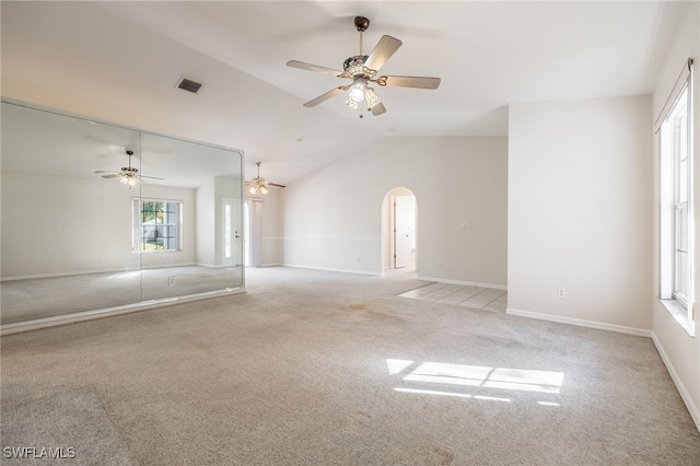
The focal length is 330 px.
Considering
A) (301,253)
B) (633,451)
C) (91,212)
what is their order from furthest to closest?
(301,253), (91,212), (633,451)

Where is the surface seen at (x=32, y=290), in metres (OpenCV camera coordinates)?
(-3.80, 0.69, 3.93)

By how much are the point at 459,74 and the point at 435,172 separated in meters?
3.62

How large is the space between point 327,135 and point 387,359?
17.7ft

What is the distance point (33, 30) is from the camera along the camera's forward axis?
10.4 feet

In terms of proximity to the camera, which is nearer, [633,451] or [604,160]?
[633,451]

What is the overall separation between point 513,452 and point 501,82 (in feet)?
12.0

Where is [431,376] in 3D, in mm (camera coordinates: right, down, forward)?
(650, 1147, 2625)

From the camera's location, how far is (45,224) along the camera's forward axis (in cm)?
400

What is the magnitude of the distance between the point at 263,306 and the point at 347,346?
2102 millimetres

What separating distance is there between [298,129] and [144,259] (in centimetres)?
362

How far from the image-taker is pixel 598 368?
2811 mm

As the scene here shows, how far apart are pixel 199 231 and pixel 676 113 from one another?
628 cm

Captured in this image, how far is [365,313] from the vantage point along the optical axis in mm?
4574

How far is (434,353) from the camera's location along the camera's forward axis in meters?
3.10

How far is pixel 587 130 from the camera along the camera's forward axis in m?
3.91

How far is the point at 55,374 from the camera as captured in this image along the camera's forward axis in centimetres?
263

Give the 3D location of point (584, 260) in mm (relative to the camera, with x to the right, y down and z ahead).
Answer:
(2825, 336, 3963)

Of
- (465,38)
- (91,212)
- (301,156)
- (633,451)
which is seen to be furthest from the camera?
(301,156)

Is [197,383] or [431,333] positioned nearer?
[197,383]

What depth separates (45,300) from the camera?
399 centimetres

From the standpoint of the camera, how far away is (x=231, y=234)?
6.24 m

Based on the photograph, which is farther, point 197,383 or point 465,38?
point 465,38
